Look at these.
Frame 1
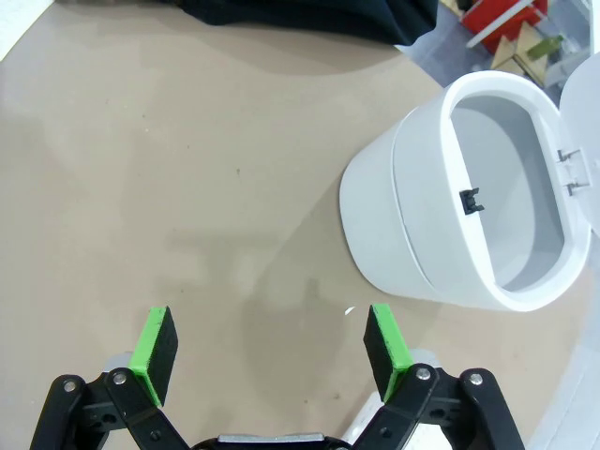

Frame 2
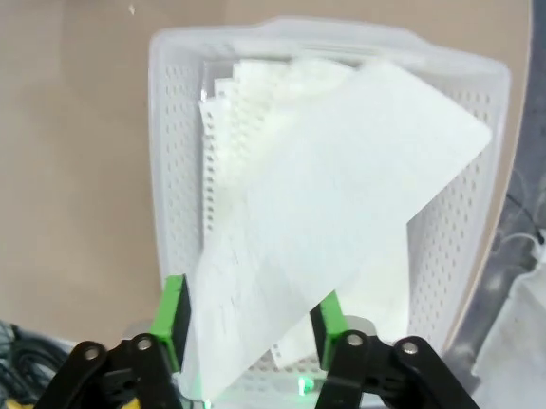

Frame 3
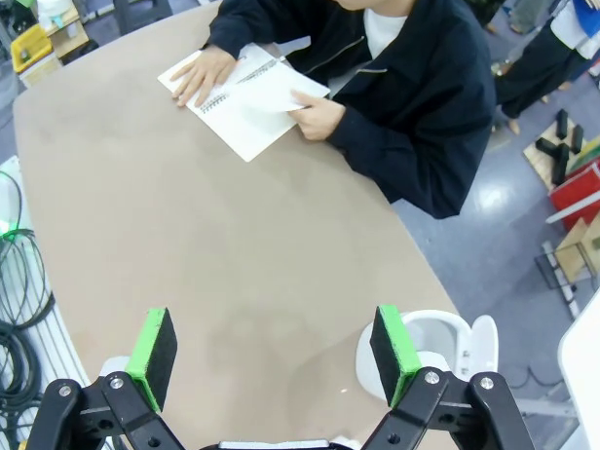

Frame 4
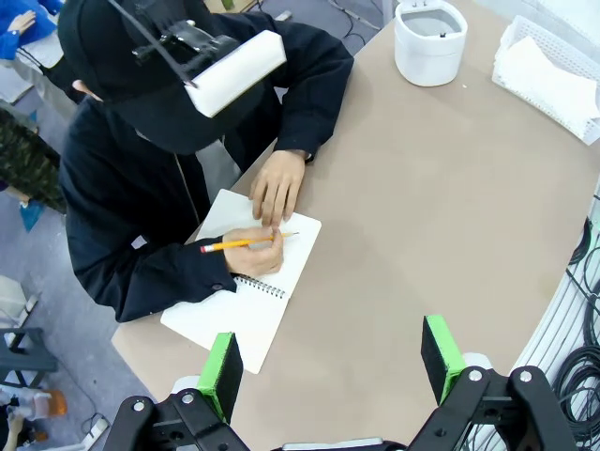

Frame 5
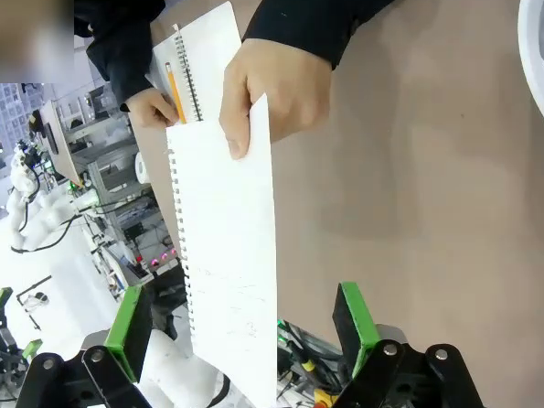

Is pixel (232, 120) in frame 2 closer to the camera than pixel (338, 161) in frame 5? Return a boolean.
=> true
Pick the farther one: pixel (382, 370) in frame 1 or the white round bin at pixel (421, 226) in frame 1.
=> white round bin at pixel (421, 226) in frame 1
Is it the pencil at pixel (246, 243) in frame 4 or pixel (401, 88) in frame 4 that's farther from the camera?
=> pixel (401, 88) in frame 4
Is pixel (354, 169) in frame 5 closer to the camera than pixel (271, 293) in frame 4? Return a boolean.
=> true
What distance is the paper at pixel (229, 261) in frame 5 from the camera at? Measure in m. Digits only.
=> 0.239
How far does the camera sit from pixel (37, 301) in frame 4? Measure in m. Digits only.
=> 1.638
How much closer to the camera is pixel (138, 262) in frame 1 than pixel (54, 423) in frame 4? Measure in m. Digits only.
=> 1.181
